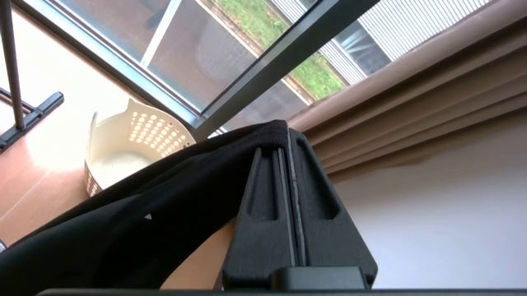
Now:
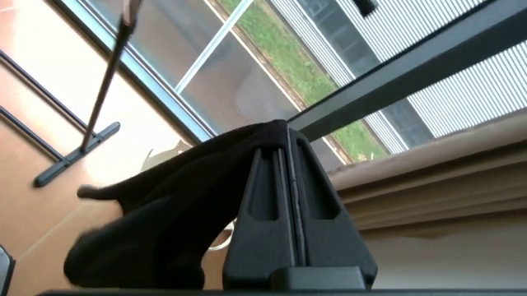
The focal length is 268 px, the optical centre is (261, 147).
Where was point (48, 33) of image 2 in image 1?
out of view
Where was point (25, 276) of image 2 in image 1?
out of view
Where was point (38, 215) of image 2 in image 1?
out of view
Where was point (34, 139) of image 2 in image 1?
out of view
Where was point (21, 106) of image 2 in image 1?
out of view
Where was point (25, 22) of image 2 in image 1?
out of view
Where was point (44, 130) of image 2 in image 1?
out of view
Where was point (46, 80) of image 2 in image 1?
out of view
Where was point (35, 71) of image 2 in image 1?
out of view
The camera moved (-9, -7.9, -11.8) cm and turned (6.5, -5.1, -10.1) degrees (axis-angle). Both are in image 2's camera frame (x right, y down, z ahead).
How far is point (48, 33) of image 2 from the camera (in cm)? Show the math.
Same point in image 1: out of view, so can't triangulate
Depth by eye ≈ 119.0 cm
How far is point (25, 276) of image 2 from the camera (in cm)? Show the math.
Same point in image 1: out of view, so can't triangulate
Depth by eye ≈ 85.7 cm
